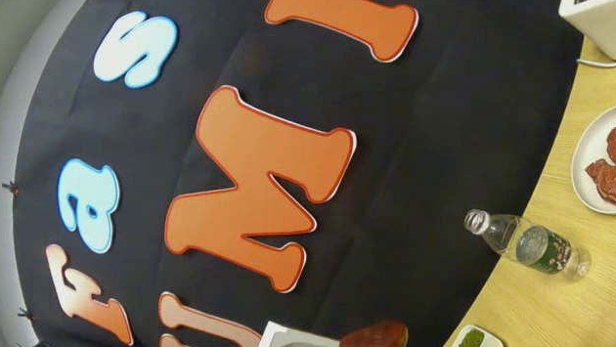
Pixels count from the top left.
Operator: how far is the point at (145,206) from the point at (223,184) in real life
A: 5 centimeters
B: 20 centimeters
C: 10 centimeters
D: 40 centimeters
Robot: B
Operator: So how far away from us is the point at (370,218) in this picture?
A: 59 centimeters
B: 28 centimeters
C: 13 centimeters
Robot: A
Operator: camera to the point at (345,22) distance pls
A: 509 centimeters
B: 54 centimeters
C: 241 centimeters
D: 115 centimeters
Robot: B
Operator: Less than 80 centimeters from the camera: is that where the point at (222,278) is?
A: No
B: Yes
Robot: B
